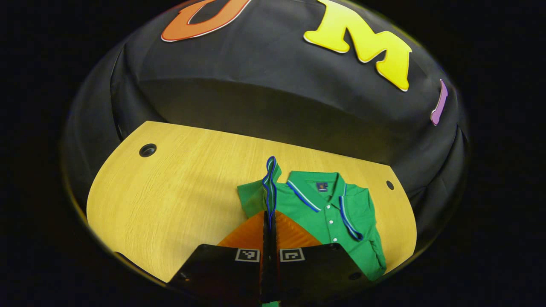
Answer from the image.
I wonder if the point at <353, 233> is further away from the camera than the point at <320, 250>. Answer: yep
How far does the point at <204, 107> lie from the point of view of this shot? Answer: about 32.9 centimeters
Depth of the point at <182, 229> from the viewer? Answer: about 16.5 centimeters
